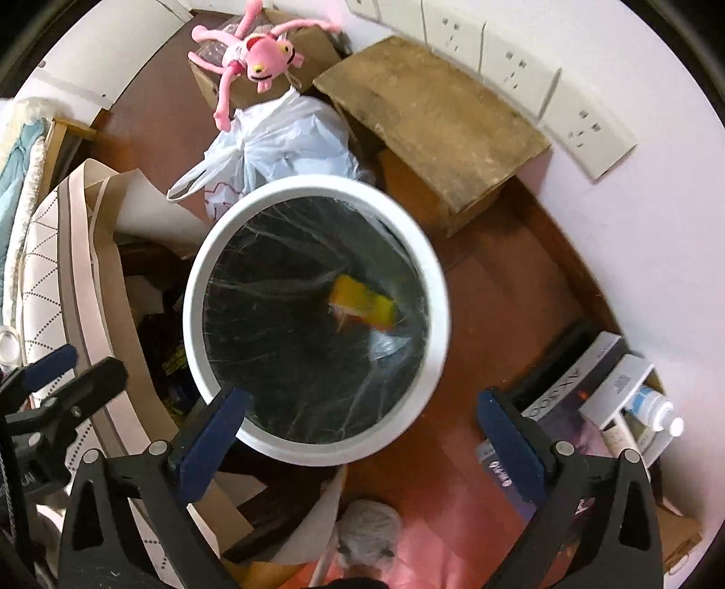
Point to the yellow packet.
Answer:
[363, 301]

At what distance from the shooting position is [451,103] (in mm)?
240

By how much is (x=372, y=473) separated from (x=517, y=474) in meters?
0.483

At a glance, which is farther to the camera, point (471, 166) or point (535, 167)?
point (535, 167)

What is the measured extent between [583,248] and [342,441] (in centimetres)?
39.4

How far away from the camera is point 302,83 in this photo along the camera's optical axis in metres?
0.398

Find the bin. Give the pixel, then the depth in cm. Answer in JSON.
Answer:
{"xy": [435, 290], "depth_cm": 18.8}

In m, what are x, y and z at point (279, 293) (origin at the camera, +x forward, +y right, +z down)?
(0.366, -0.109, -0.020)

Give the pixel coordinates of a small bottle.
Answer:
[653,408]

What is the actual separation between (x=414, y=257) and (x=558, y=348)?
0.371m

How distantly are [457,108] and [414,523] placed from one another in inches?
27.52

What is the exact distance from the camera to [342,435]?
0.229 meters

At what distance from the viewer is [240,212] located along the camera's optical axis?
0.232 meters

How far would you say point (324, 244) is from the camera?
33.2cm

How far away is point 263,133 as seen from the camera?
1.218 feet

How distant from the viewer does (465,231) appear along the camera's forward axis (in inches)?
17.23

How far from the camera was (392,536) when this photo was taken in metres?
0.412

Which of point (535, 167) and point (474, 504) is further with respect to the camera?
point (474, 504)

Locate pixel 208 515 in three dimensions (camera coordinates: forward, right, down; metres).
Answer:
(0.180, -0.144, 0.196)

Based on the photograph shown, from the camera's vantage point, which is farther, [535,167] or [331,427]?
[535,167]
